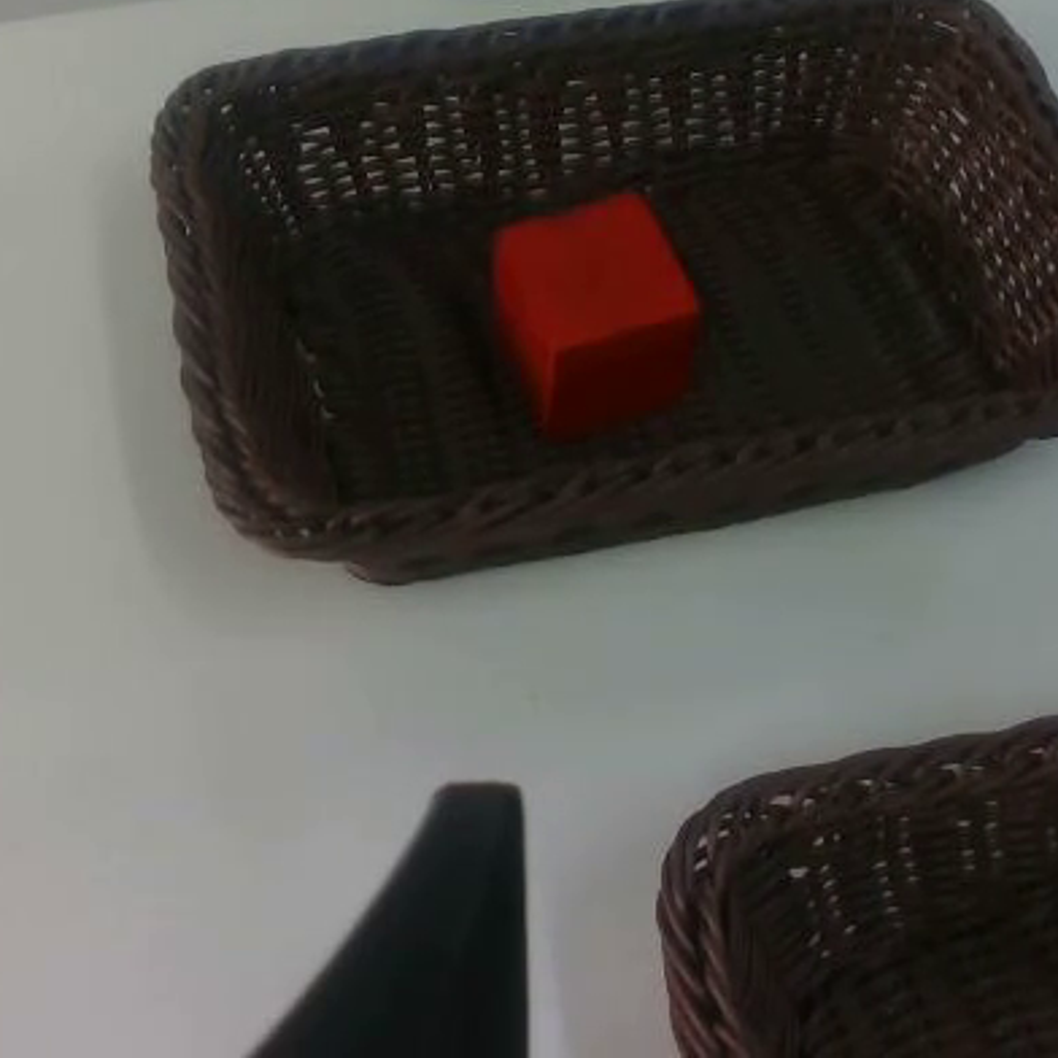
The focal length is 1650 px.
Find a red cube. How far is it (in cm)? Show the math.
Location: (597, 300)
Edge pixels: (566, 215), (633, 417)
Size in pixels = sqrt((633 - 566)^2 + (417 - 215)^2) = 213 px
Real size ≈ 6.7 cm
Depth = focal length * real size / size in pixels = 1650 * 6.7 / 213 = 51.9 cm
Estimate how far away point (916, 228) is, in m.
0.588
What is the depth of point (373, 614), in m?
0.506
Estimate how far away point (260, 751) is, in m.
0.478
